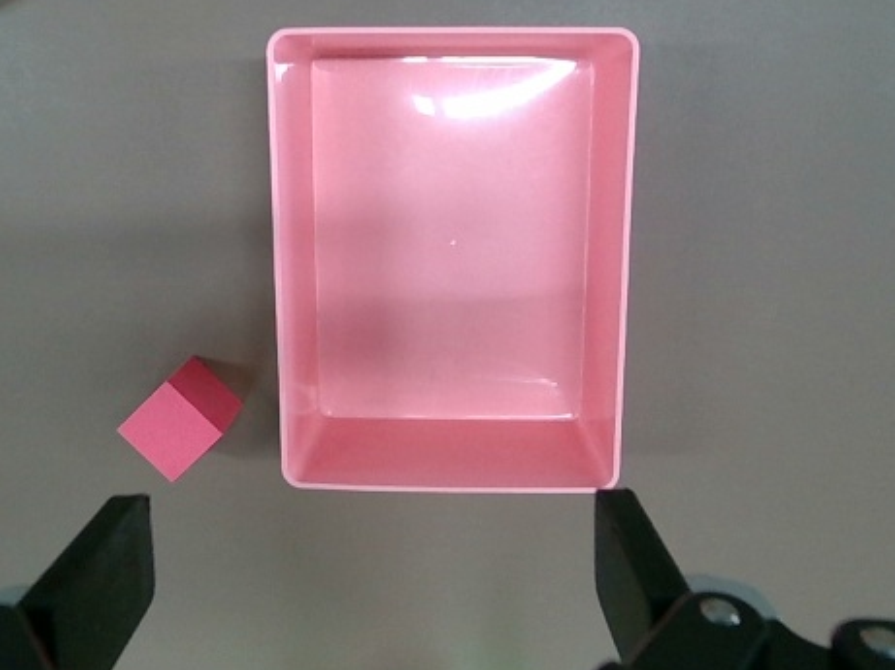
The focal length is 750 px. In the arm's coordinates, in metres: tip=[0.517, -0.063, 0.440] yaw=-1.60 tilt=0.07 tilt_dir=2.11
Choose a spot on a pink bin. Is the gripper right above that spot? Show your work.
Pink bin: at (455, 270)
Going straight down, the gripper lands at: (438, 219)
Error right in the image ~ 0.013 m
Error up in the image ~ -0.042 m
Image right, in the arm's axes = (cos(yaw), sin(yaw)) = (cos(-1.60), sin(-1.60)) = (-0.029, -1.000)
Image up, in the arm's axes = (-sin(yaw), cos(yaw)) = (1.000, -0.029)
Move = error right * image right + error up * image up = 0.013 * (-0.029, -1.000) + (-0.042) * (1.000, -0.029) = (-0.042, -0.012) m
Target = tip + move = (0.517, -0.063) + (-0.042, -0.012) = (0.475, -0.075) m
Length of the move = sqrt((-0.042)**2 + (-0.012)**2) = 0.044 m
Lined up (within 0.02 m)? 0.044 >= 0.02, so no
